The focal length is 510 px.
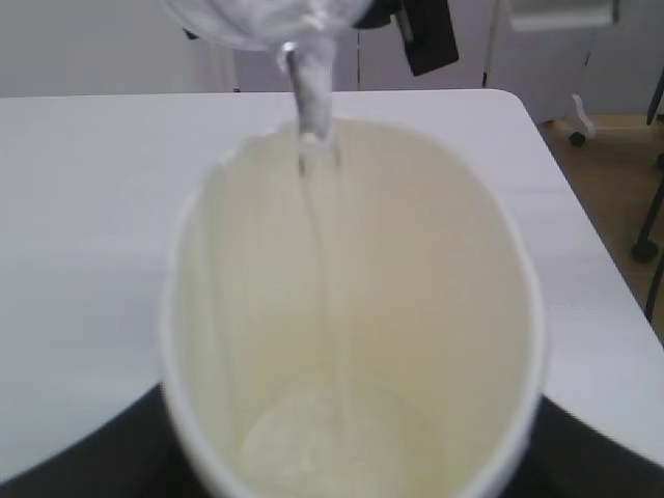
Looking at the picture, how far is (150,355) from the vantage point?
287mm

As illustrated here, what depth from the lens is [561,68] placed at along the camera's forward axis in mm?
1769

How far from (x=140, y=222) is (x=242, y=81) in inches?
52.14

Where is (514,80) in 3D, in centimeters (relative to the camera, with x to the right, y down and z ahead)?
(62.6, -52.2, 176.6)

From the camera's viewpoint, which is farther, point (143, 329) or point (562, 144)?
point (562, 144)

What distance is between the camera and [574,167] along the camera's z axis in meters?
1.769

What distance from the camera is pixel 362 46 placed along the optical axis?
1.628 metres

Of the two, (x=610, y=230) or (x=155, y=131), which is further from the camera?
(x=610, y=230)

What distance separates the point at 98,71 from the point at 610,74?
1.687 m

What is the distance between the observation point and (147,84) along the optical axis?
1044 millimetres

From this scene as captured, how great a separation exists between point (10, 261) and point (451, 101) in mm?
418

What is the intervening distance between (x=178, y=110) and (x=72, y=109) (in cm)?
11.5

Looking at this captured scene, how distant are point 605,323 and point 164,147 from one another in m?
0.381

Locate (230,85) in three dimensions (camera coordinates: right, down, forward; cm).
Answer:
(-32.1, -46.5, 162.4)

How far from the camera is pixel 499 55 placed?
169.6 centimetres

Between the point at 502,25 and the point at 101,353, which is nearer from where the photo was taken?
the point at 101,353

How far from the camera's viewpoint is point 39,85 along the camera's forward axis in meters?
0.718

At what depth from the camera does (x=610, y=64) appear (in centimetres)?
178.3

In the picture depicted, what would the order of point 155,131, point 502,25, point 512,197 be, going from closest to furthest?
point 512,197 → point 155,131 → point 502,25

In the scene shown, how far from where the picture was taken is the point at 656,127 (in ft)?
6.411

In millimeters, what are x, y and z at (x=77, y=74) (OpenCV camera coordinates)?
(-396, -246, 802)

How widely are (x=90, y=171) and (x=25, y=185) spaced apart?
5.1cm

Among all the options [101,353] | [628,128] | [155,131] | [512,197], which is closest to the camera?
[101,353]
